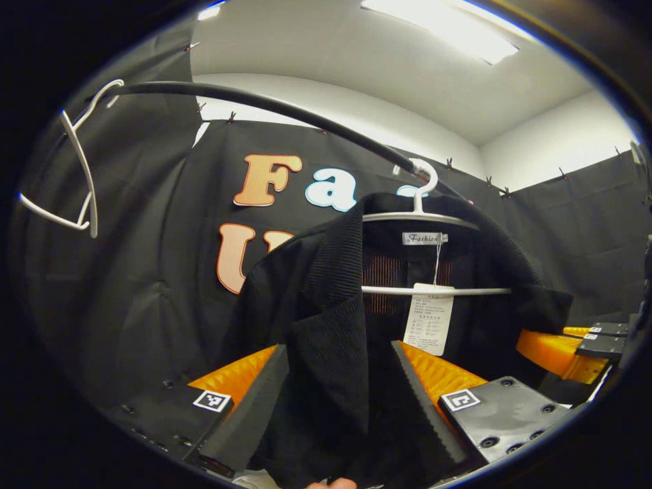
If you measured from the camera, would the paper tag located at x=428, y=322 or the spot at x=416, y=185 be closer?

In this photo, of the paper tag located at x=428, y=322 and the spot at x=416, y=185, the one closer to the camera is the paper tag located at x=428, y=322.

Estimate the real-world distance between the paper tag located at x=428, y=322 and the spot at x=231, y=162.

The vector from the paper tag located at x=428, y=322 to the spot at x=231, y=162 has a length of 107.1 centimeters.

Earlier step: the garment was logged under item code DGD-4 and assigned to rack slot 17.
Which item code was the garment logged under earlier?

DGD-4

depth from camera for the spot at x=371, y=261

The camera depth at the spot at x=371, y=261 is 24.2 centimeters.

How much depth separates the spot at x=430, y=286 from the spot at x=366, y=239?

From the viewpoint, the spot at x=366, y=239 is farther than the spot at x=430, y=286 by approximately 3.8 centimeters.

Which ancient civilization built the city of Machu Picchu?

Machu Picchu was built by the Inca civilization in the 15th century.

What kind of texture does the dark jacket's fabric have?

The jacket's fabric has a ribbed texture with fine raised lines.

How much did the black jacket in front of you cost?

I can't tell its price from the photo.

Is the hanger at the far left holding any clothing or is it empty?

The hanger at the far left is empty.

